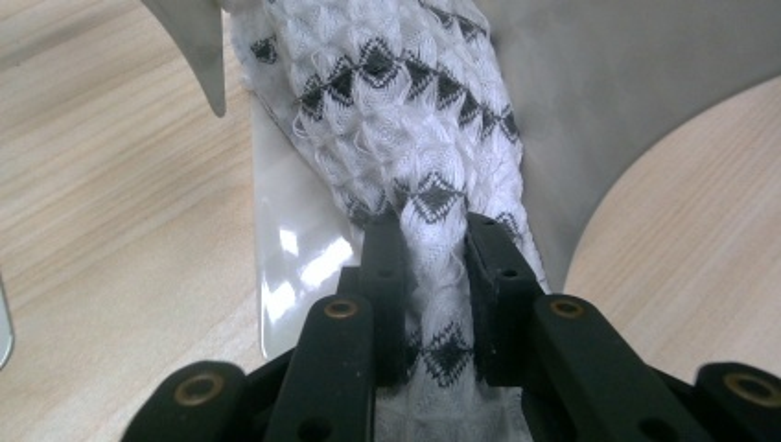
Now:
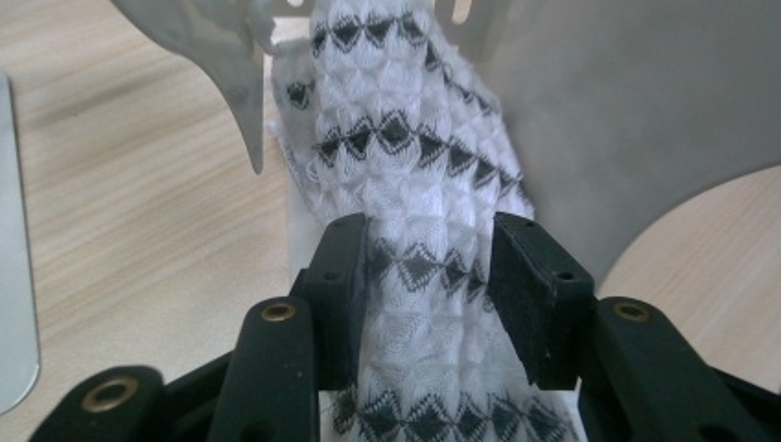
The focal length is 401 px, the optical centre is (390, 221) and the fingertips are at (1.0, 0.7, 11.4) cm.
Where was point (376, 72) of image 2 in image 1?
[343, 4]
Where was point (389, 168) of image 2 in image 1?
[381, 104]
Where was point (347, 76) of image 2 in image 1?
[311, 16]
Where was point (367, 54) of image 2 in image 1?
out of view
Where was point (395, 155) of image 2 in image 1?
[383, 88]
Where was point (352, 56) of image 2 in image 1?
out of view
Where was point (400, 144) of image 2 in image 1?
[387, 75]
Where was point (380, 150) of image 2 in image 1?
[366, 87]
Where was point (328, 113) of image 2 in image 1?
[301, 61]
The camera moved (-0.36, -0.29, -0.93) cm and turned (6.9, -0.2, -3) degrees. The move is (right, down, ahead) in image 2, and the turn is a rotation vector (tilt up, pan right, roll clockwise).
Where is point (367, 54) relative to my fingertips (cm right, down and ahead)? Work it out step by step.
Match in image 1: out of view, so can't triangulate
Depth by eye ≈ 12.5 cm
Right of the camera = (x − centre x) × depth / focal length = (367 − 390) × 12.5 / 401 = -0.7 cm
Down from the camera = (y − centre y) × depth / focal length = (54 − 221) × 12.5 / 401 = -5.2 cm
Offset = (right, down, depth) − fingertips = (-0.7, -5.2, 12.5) − (1.0, 0.7, 11.4) = (-1.7, -5.9, 1.1) cm
If I closed now, would that point be between the fingertips? no
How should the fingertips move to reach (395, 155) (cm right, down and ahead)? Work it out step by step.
Match in image 1: (383, 88)
Lens distortion: small
Corrected for the turn = (383, 88) rotated by (-6.9, 0.2, 3) degrees = (390, 140)
Parallax in y = 140 − 155 = -15 px
Pixels from centre = 140 − 221 = -81 px
Depth = (focal length × move down − pixels from centre × move ahead) / parallax = (401 × (-0.29) − (-81) × (-0.93)) / (-15) = (-116.29 − 75.33) / (-15) = -191.62 / (-15) = 12.8 cm
Right of the camera = (x − centre x) × depth / focal length = (395 − 390) × 12.8 / 401 = 0.2 cm
Down from the camera = (y − centre y) × depth / focal length = (155 − 221) × 12.8 / 401 = -2.1 cm
Offset = (right, down, depth) − fingertips = (0.2, -2.1, 12.8) − (1.0, 0.7, 11.4) = (-0.8, -2.8, 1.4) cm
If I closed now, would that point be between the fingertips? no
